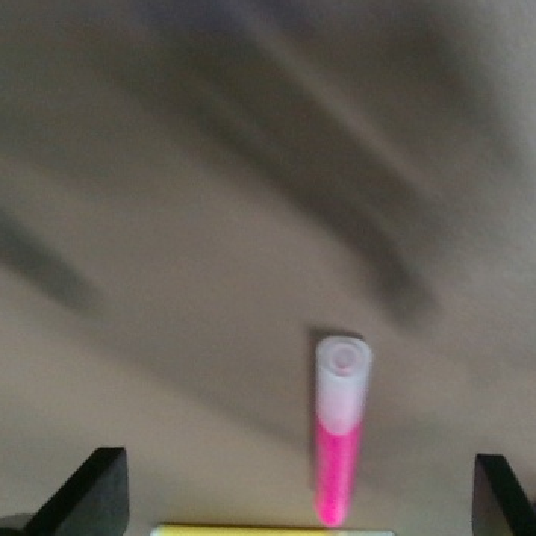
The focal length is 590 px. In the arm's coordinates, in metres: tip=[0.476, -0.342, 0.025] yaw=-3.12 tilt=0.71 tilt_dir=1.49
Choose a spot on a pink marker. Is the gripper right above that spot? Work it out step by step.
Pink marker: pixel (344, 359)
Going straight down, the gripper lands at: (312, 383)
Gap right in the image ≈ 0.010 m
Gap up in the image ≈ 0.022 m
Image right, in the arm's axes = (cos(yaw), sin(yaw)) = (cos(-3.12), sin(-3.12)) = (-1.000, -0.022)
Image up, in the arm's axes = (-sin(yaw), cos(yaw)) = (0.022, -1.000)
Move = gap right × image right + gap up × image up = 0.010 × (-1.000, -0.022) + 0.022 × (0.022, -1.000) = (-0.010, -0.022) m
Target = tip + move = (0.476, -0.342) + (-0.010, -0.022) = (0.466, -0.364) m
Length of the move = √((-0.010)² + (-0.022)²) = 0.024 m
Lined up (within 0.02 m)? 0.024 ≥ 0.02, so no
